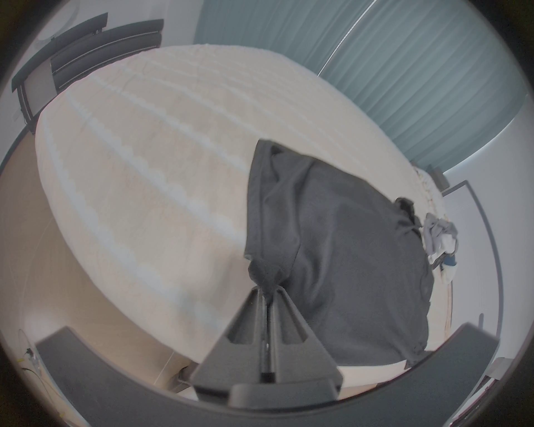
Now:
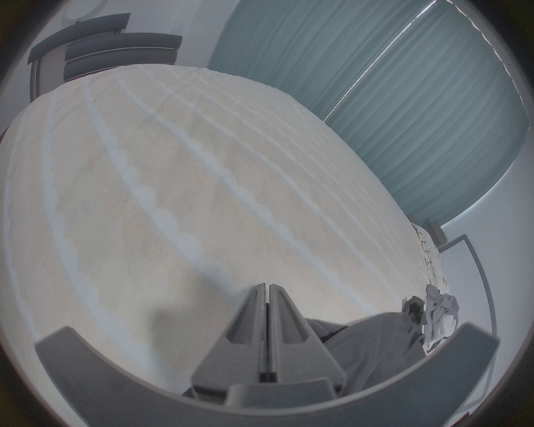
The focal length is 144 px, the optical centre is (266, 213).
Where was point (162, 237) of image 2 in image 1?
[235, 122]
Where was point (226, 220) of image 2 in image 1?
[262, 119]
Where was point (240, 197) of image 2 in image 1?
[266, 112]
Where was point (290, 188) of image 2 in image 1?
[292, 111]
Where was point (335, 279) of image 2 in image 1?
[327, 154]
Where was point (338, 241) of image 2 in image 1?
[328, 140]
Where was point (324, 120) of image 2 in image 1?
[319, 74]
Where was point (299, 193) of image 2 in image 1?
[298, 114]
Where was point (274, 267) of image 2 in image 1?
[289, 138]
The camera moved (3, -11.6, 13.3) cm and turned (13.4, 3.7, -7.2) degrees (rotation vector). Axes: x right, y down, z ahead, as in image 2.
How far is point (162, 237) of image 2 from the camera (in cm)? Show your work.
Same point in image 1: (235, 122)
Lens distortion: too large to triangulate
Depth: about 9.2 cm
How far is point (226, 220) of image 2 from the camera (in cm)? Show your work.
Same point in image 1: (262, 119)
Lens distortion: too large to triangulate
Depth: about 12.6 cm
